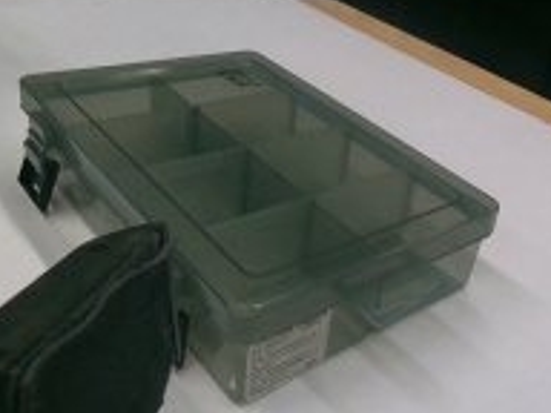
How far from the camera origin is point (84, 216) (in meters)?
0.30

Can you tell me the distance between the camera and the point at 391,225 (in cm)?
24.2

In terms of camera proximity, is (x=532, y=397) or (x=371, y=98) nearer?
(x=532, y=397)

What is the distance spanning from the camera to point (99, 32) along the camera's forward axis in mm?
516

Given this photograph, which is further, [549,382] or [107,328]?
[549,382]

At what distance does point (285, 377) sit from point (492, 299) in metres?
0.11

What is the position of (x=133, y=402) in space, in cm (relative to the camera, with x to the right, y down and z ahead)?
(-1.6, 2.3, 7.8)

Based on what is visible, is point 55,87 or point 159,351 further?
point 55,87

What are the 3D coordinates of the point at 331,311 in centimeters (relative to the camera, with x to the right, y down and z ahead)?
(2.1, 3.8, 22.5)

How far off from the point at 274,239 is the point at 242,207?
0.249ft

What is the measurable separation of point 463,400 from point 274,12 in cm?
47.4

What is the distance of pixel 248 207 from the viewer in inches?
12.08

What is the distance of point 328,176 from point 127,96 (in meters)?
0.12

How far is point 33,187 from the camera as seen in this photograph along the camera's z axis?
31.4cm

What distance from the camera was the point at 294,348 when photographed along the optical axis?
0.22 metres

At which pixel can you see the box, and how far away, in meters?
(262, 190), 0.291 meters

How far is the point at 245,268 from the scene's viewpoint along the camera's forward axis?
0.21 meters

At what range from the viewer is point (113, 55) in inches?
18.98
